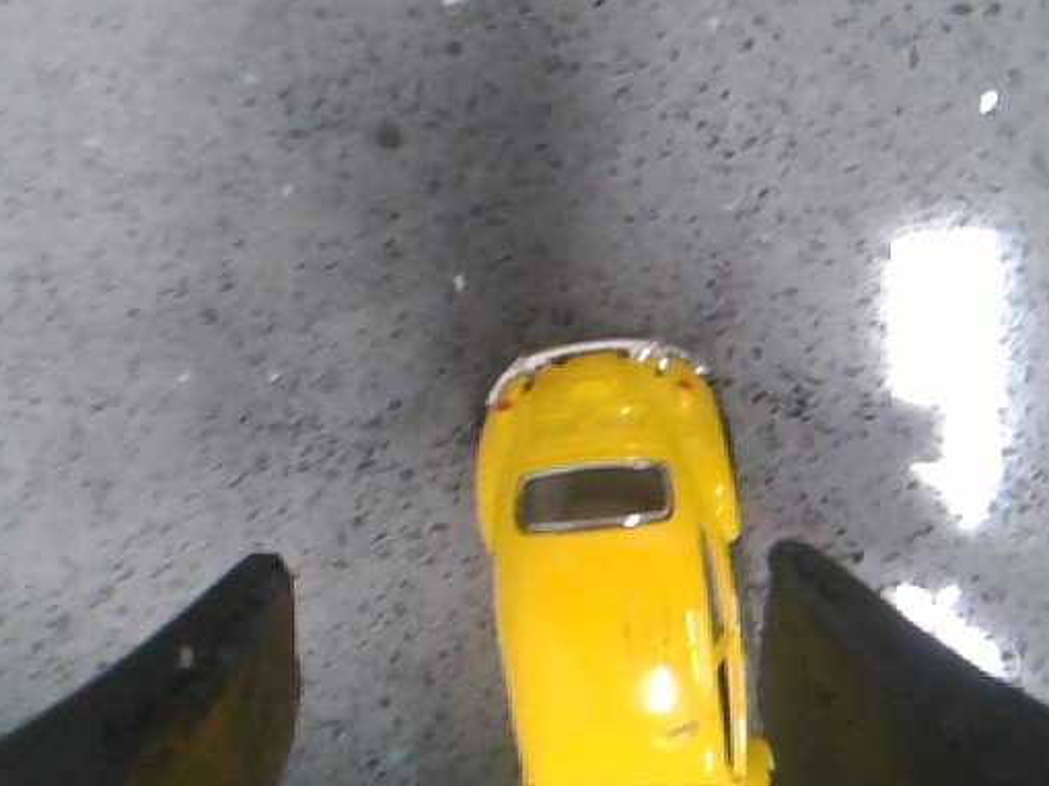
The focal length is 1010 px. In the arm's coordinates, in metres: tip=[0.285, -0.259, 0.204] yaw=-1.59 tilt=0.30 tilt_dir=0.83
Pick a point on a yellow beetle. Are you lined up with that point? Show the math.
Yellow beetle: at (607, 494)
Where the gripper would land: (577, 548)
Offset right in the image ~ 0.004 m
Offset up in the image ~ 0.008 m
Image right, in the arm's axes = (cos(yaw), sin(yaw)) = (cos(-1.59), sin(-1.59)) = (-0.019, -1.000)
Image up, in the arm's axes = (-sin(yaw), cos(yaw)) = (1.000, -0.019)
Move = offset right * image right + offset up * image up = 0.004 * (-0.019, -1.000) + 0.008 * (1.000, -0.019) = (0.008, -0.004) m
New position = tip + move = (0.285, -0.259) + (0.008, -0.004) = (0.293, -0.263) m
Length of the move = sqrt(0.008**2 + (-0.004)**2) = 0.009 m
Lined up (within 0.02 m)? 0.009 < 0.02, so yes
